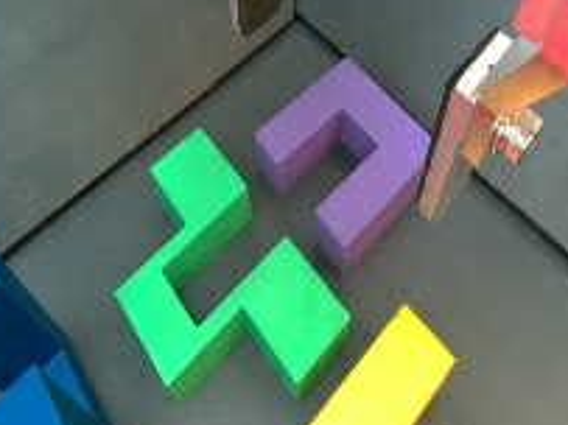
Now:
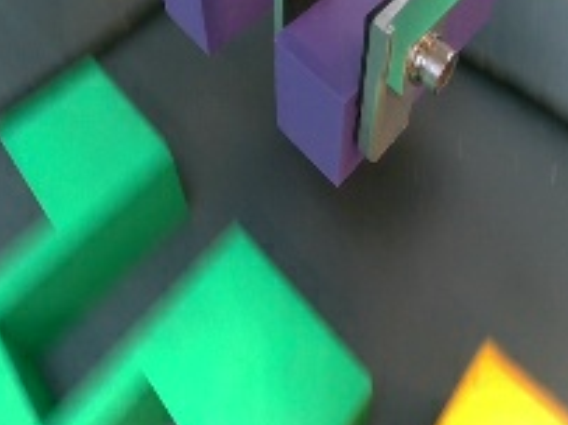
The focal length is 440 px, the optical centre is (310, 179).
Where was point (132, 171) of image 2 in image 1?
[228, 199]
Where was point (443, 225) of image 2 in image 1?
[401, 239]
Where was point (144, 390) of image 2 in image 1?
[240, 312]
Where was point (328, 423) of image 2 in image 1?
[329, 332]
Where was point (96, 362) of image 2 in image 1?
[206, 300]
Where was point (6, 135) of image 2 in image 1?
[156, 171]
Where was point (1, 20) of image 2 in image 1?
[140, 94]
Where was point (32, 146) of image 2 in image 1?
[171, 179]
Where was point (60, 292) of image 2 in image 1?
[190, 261]
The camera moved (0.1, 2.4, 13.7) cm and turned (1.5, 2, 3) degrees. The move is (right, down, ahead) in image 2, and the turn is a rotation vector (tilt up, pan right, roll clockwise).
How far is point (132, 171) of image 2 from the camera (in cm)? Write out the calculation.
Match in image 1: (228, 199)
Lens distortion: small
Without the rotation = (228, 199) rotated by (-1.5, -2, -3) degrees = (213, 215)
Disparity in x = 213 - 132 = 81 px
Pixels from centre = 213 - 310 = -97 px
Depth = (focal length × move right - pixels from centre × move ahead) / disparity = (440 × 0.1 - (-97) × 13.7) / 81 = (44 - (-1328.9)) / 81 = 1372.9 / 81 = 16.9 cm
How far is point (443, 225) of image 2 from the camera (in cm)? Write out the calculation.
Match in image 1: (401, 239)
Lens distortion: small, but non-square pixels can throw off triangulation
Depth ≈ 18.8 cm
